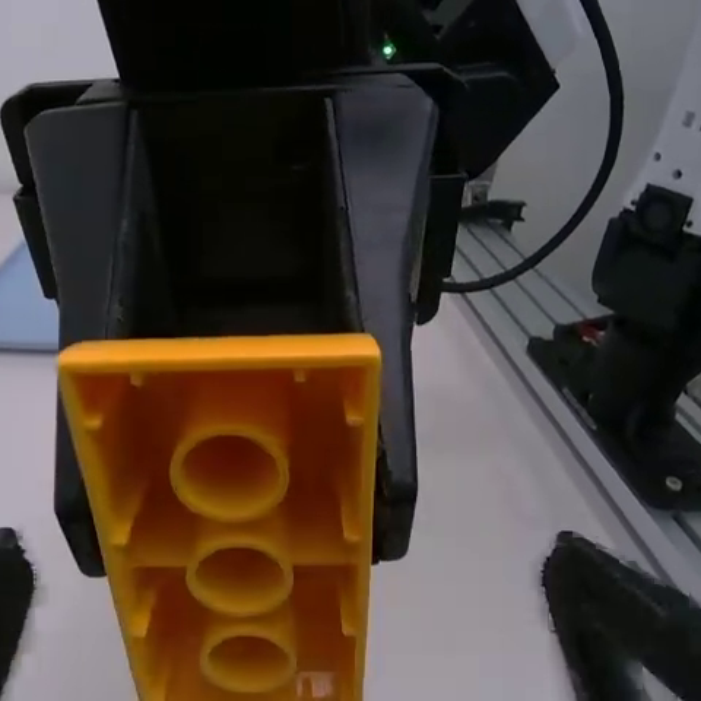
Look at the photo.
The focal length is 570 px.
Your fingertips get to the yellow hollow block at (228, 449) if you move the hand 0.7 cm to the left, 3.1 cm up and 1.2 cm back.
